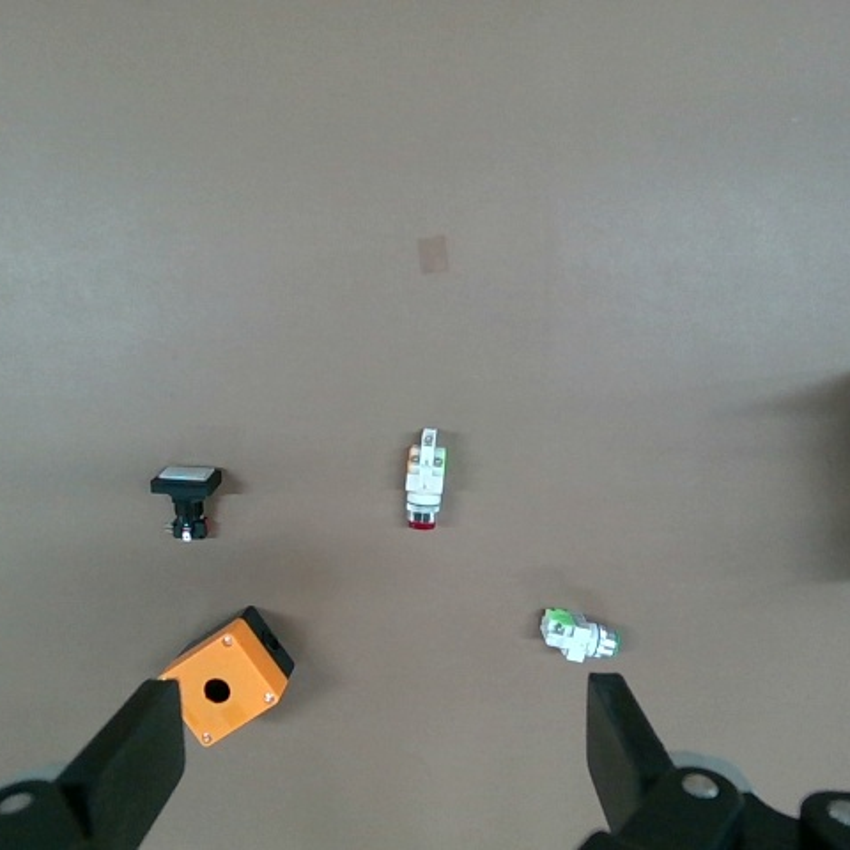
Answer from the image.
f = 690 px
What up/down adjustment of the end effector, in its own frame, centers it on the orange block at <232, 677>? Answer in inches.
Shift 6.7 in down.
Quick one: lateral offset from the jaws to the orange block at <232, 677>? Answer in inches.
6.0 in left, approximately.
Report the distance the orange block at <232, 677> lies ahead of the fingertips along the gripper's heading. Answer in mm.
The orange block at <232, 677> is 376 mm ahead.
